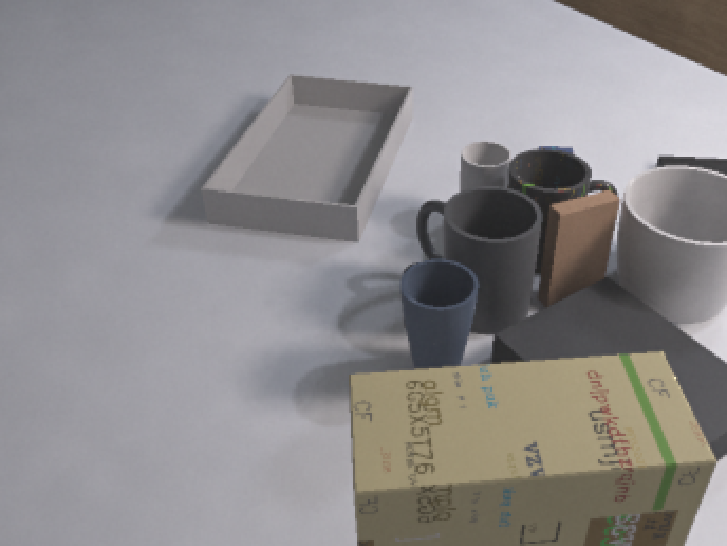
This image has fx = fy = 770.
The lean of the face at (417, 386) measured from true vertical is 90°.
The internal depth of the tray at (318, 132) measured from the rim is 0.036 metres.
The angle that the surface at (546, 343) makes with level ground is 0°.
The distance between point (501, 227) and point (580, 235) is 0.067 metres.
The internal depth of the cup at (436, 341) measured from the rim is 0.078 metres.
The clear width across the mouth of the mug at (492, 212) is 0.068 metres.
